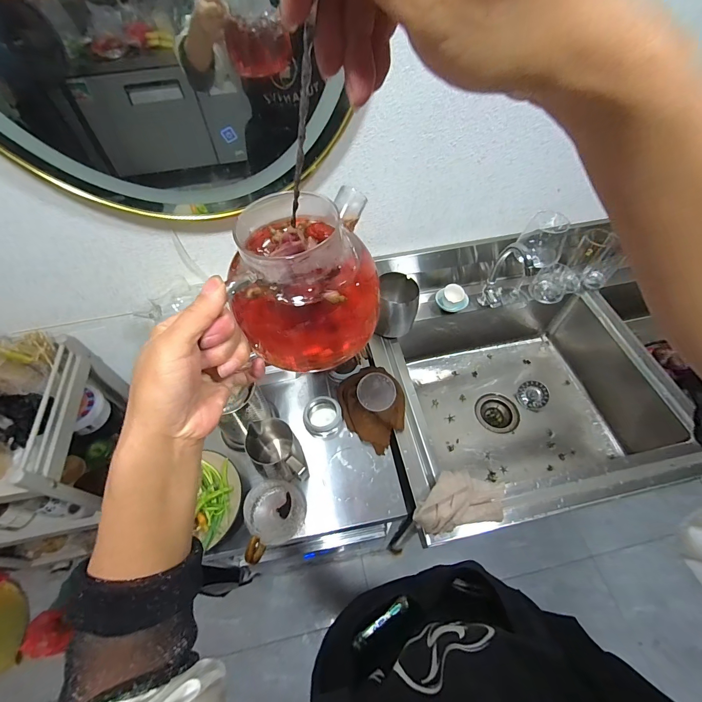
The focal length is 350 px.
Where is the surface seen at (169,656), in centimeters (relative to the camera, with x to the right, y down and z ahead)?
(-12.1, 20.4, 23.2)

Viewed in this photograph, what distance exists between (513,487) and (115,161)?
2.583 m

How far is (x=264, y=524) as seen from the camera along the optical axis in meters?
0.607

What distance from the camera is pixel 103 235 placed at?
0.637 meters

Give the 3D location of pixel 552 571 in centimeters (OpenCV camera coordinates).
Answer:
(68.7, 75.0, 118.2)

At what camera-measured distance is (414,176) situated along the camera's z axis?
0.681 m

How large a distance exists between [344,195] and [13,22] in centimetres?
231.8

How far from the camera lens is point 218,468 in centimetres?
61.5

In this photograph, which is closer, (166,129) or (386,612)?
(386,612)

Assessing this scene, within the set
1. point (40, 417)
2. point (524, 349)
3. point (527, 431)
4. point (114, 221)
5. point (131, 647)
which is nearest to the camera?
point (131, 647)

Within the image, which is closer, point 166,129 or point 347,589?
point 347,589

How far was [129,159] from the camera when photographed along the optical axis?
2.081 meters

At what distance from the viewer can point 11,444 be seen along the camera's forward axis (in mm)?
683

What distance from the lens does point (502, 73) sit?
11.6 cm

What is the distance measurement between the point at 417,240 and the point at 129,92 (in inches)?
83.87

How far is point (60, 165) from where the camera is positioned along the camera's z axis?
1.695ft

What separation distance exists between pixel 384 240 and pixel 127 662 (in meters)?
0.758

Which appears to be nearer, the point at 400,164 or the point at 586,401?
the point at 400,164

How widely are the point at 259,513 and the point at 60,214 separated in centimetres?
61.6

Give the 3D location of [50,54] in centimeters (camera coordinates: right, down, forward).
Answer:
(-143.1, -141.1, 165.2)

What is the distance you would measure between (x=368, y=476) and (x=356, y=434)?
0.083 meters

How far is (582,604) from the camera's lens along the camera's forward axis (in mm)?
1149

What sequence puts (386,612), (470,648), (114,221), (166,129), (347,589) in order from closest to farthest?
1. (470,648)
2. (386,612)
3. (114,221)
4. (347,589)
5. (166,129)
